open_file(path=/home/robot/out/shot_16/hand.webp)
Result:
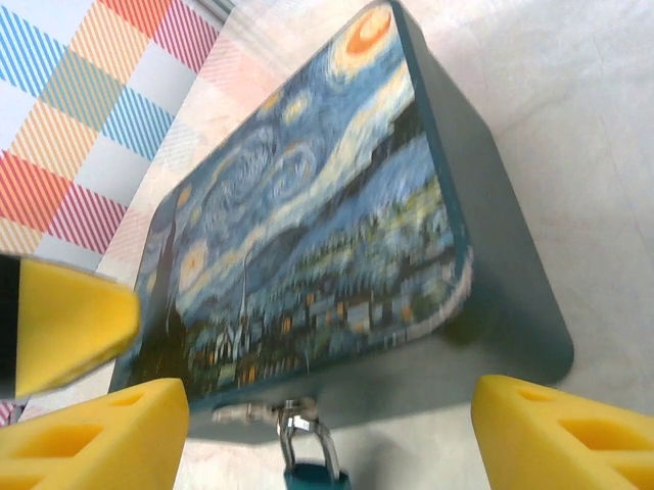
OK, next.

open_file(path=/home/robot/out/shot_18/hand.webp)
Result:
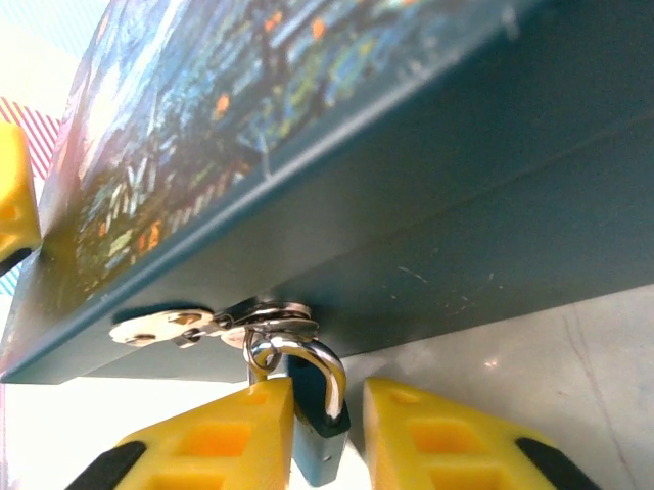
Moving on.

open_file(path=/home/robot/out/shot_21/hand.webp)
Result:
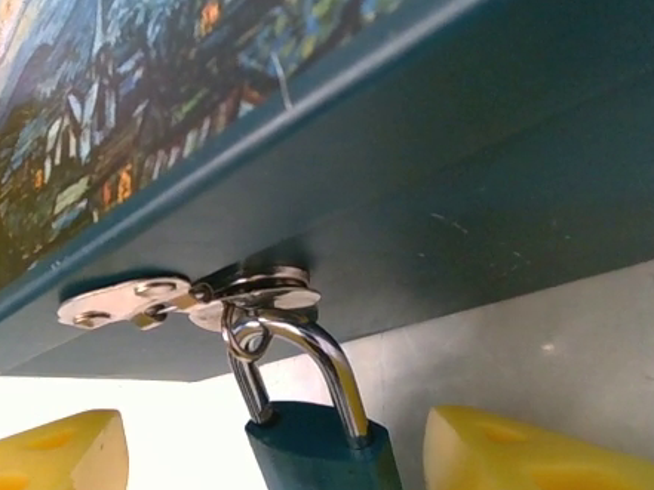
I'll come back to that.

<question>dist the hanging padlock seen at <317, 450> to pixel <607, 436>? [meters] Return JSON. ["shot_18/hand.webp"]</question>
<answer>{"result_m": 0.056}</answer>
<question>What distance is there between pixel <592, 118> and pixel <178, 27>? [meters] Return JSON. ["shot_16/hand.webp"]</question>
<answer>{"result_m": 0.705}</answer>
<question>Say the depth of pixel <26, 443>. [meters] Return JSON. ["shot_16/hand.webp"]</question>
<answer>{"result_m": 0.065}</answer>
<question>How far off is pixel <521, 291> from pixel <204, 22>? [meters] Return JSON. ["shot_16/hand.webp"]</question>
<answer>{"result_m": 0.765}</answer>
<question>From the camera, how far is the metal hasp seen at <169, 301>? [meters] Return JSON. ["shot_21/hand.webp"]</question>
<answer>{"result_m": 0.070}</answer>
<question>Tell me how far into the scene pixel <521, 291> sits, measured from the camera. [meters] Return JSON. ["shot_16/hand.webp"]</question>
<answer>{"result_m": 0.099}</answer>
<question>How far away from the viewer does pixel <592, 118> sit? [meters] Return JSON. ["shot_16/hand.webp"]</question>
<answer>{"result_m": 0.150}</answer>
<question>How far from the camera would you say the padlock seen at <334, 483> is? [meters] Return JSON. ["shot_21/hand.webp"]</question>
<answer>{"result_m": 0.090}</answer>
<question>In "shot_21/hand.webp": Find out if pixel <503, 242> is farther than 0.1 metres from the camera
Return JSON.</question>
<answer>{"result": false}</answer>
